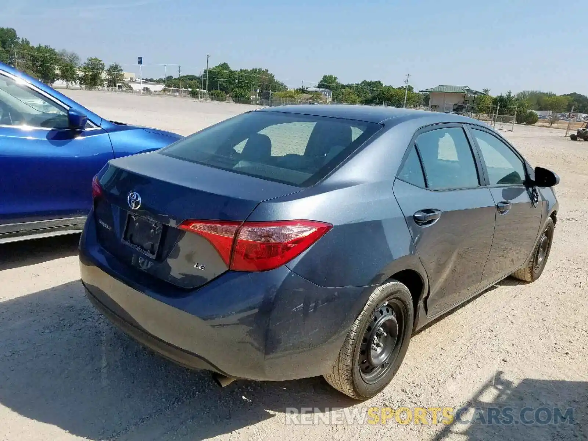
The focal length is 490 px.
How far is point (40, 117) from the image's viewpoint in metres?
4.32

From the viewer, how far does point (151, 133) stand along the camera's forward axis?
5109mm

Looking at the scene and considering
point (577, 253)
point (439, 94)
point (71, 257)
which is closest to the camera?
point (71, 257)

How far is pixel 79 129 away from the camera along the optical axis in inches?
173

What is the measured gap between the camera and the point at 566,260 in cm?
585

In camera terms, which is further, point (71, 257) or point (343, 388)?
point (71, 257)

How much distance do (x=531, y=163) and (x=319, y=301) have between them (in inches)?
631

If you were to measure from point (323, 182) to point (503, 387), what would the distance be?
1.83 metres

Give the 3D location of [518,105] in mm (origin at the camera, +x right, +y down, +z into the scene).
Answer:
(31464, -16079, 68625)

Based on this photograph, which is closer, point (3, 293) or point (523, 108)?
point (3, 293)

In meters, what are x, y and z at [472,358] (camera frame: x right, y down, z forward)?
(1.24, 0.96, 3.40)

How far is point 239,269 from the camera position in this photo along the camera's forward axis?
2.17 meters

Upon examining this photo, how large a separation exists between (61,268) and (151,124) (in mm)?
15164

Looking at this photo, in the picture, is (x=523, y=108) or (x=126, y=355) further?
(x=523, y=108)

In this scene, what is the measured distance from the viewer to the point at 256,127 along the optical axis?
10.8 ft

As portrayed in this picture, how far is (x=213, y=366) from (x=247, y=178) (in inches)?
36.8

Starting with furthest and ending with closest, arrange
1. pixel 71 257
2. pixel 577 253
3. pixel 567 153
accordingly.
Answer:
pixel 567 153
pixel 577 253
pixel 71 257

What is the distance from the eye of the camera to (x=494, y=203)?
359 cm

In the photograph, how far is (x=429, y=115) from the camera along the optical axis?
3.39 metres

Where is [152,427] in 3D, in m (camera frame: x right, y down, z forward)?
(-0.72, 1.05, 2.48)

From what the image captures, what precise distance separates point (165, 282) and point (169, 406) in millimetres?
774

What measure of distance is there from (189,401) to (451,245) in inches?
72.5

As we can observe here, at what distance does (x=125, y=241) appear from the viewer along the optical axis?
2.56 m
